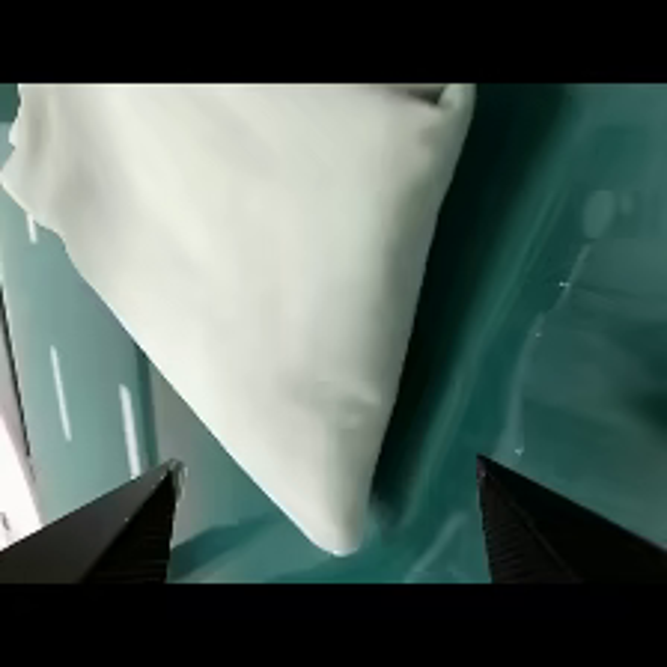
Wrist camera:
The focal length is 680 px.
Can you tell how far pixel x=620, y=165 is from the camera?
[A] 296 mm [B] 136 mm
Answer:
B
Depth estimate for pixel x=433, y=367, please.
[A] 188 mm [B] 372 mm
Answer:
A
please estimate depth for pixel x=388, y=370
[A] 184 mm [B] 98 mm
Answer:
A
In this picture, how far from the camera is pixel x=376, y=349?
[A] 835 mm [B] 84 mm [C] 388 mm [D] 180 mm
Answer:
D
What is the distance between the camera and pixel x=439, y=150?
[A] 149 mm [B] 100 mm
Answer:
A
